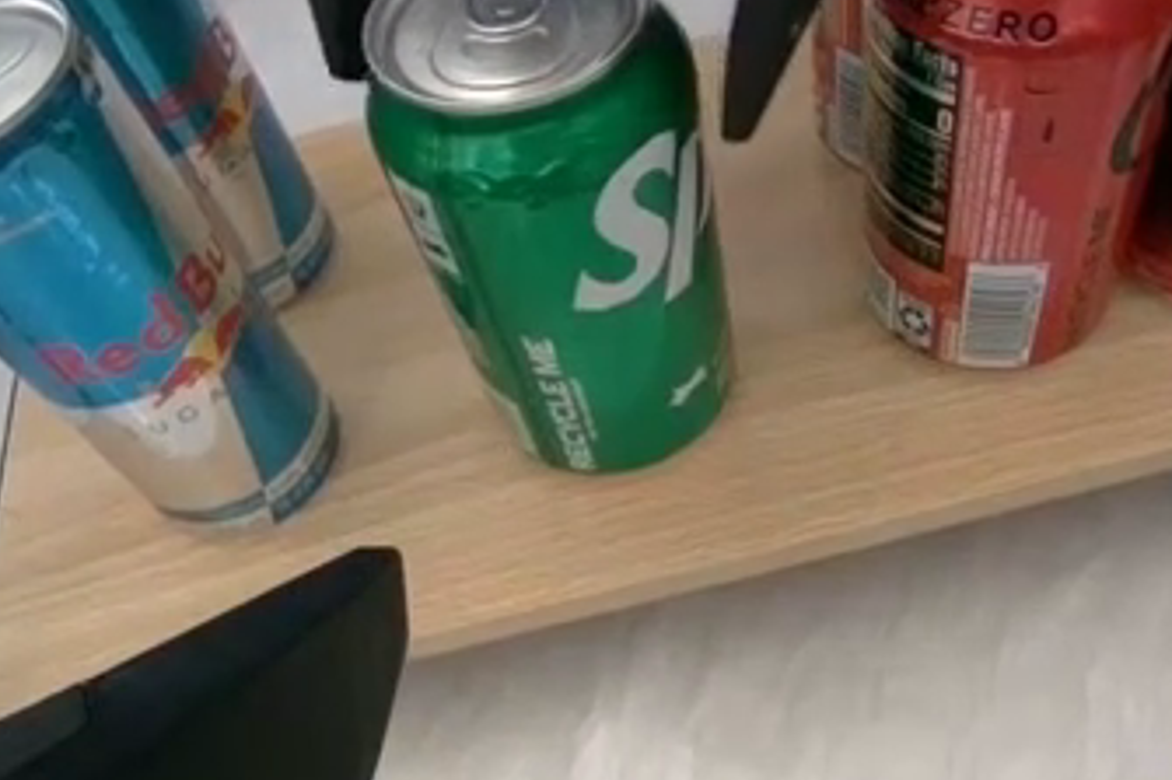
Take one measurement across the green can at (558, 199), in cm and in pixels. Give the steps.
Physical span ≈ 6.0 cm
Opposite edges: (406, 220), (708, 179)
Span in pixels = √((708 - 406)² + (220 - 179)²) = 305 px
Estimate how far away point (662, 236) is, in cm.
22.7
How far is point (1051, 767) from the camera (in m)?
0.280
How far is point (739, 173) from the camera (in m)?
0.346
